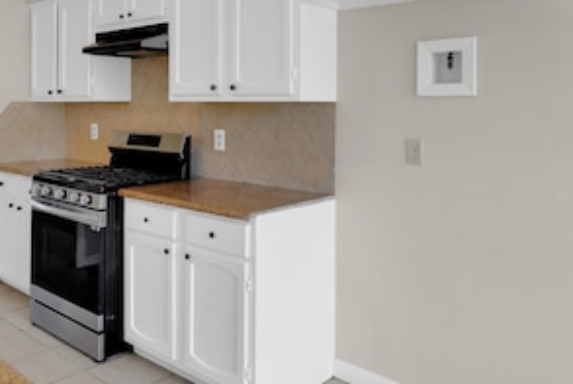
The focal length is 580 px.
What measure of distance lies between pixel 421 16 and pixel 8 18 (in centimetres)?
315

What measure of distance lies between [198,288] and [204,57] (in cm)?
119

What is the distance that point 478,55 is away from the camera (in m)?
2.46

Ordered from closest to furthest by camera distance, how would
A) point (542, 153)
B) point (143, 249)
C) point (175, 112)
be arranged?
point (542, 153) → point (143, 249) → point (175, 112)

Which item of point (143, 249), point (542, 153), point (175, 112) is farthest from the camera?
point (175, 112)

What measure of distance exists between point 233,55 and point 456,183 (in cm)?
121

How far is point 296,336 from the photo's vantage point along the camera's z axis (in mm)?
2794

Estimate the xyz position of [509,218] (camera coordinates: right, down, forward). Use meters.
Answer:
(0.87, 0.09, 2.48)

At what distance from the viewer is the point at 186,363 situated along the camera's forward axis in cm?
284

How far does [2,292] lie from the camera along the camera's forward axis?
4.01 meters

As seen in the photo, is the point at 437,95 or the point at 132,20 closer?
the point at 437,95

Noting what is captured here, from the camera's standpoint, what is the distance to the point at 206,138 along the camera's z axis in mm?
3483

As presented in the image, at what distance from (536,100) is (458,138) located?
33 centimetres

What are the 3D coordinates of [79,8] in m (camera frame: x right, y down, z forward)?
(-1.45, -1.27, 3.74)

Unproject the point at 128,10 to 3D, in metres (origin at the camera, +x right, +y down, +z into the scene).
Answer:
(-0.99, -1.13, 3.39)

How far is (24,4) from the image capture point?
415 centimetres

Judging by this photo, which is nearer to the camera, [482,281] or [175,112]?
[482,281]

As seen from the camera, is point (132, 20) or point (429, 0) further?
point (132, 20)

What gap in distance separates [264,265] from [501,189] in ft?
3.33

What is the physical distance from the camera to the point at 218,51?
2931 millimetres

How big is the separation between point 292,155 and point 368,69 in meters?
0.62

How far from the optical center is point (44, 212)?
3.34 m

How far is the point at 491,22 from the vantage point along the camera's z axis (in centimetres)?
241
